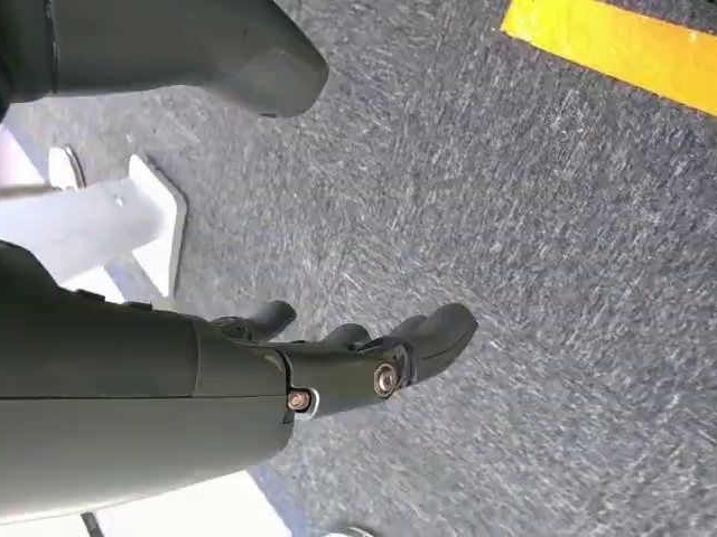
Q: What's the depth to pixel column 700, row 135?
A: Approximately 639 mm.
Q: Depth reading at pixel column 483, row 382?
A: Approximately 973 mm.
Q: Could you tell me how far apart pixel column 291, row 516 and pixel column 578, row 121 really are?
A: Approximately 1526 mm.
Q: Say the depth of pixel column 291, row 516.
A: Approximately 1654 mm.
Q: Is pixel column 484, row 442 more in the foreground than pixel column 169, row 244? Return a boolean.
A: True
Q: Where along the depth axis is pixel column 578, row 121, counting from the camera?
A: Approximately 726 mm.
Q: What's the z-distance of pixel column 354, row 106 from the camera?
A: Approximately 975 mm.
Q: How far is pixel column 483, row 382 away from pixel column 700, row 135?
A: Approximately 555 mm.
